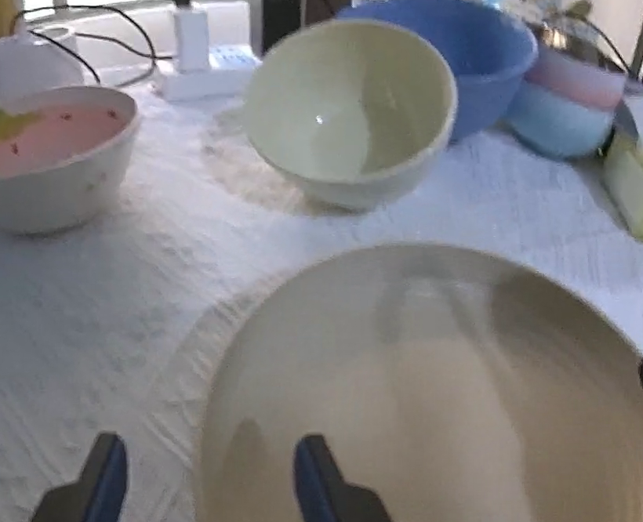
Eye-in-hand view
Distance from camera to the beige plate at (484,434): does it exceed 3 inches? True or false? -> true
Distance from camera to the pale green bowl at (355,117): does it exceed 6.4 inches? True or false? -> true
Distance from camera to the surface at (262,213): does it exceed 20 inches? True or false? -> false
